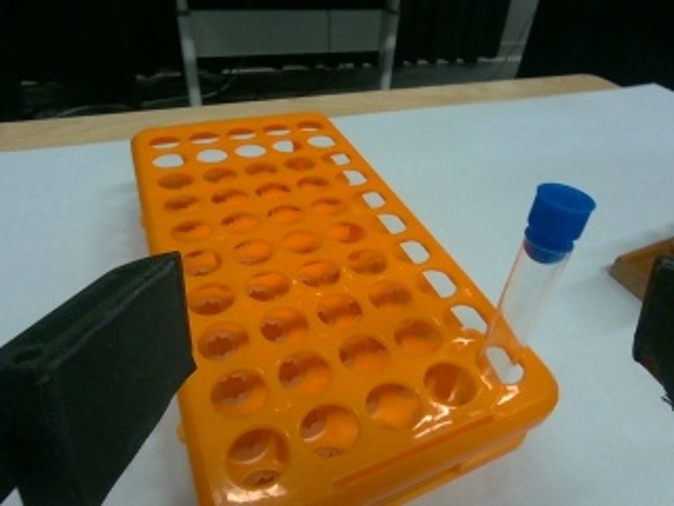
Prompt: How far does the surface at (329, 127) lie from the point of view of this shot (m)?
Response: 0.30 m, roughly.

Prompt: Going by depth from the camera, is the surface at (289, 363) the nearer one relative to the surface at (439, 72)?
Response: Yes.

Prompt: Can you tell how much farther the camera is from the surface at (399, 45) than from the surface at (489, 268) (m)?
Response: The surface at (399, 45) is 2.01 m farther back.

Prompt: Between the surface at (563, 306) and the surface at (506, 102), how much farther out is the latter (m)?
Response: Around 0.24 m deeper.

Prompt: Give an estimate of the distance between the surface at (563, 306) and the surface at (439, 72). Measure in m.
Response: Estimated: 2.36 m.

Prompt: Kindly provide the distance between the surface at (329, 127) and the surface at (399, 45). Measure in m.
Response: Around 2.23 m, point to point.

